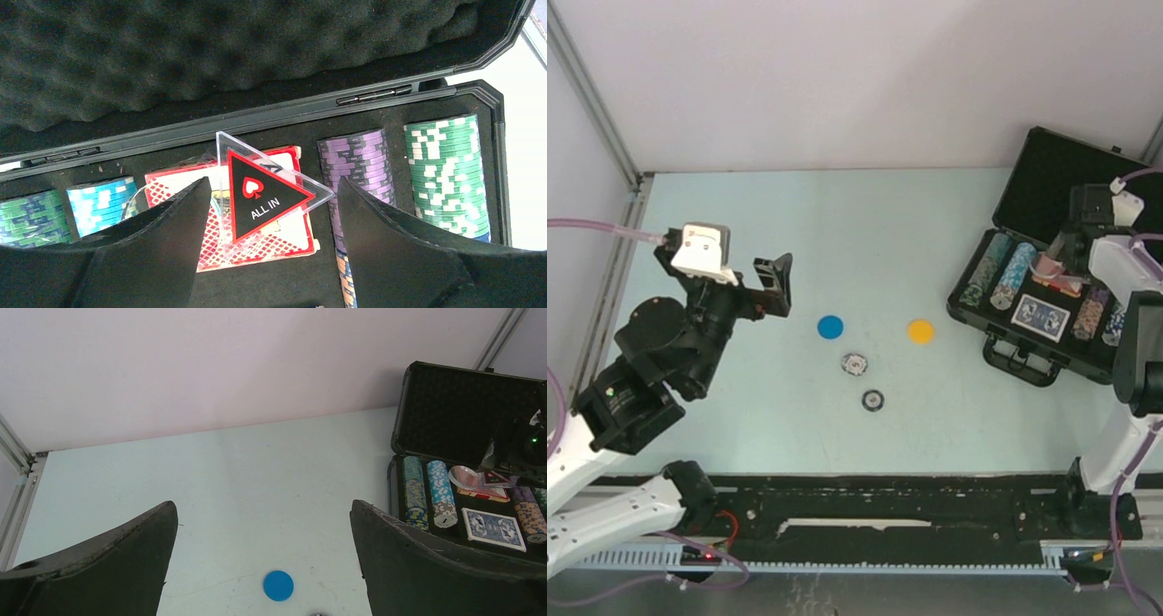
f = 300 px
Tell me the sideways distance I'd have to cover to line up with the blue disc at [278, 585]. Use centimeters.
right: 2.2 centimetres
The blue disc at [278, 585]: still ahead of the fingertips after they advance 20 centimetres in the direction they face?
no
